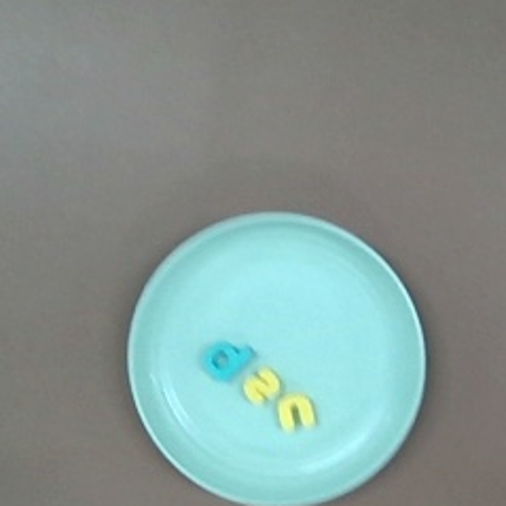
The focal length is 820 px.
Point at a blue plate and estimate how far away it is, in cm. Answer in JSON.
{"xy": [276, 346], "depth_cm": 56.6}
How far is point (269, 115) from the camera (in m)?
0.548
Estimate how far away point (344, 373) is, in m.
0.568
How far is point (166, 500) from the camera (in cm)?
59.2
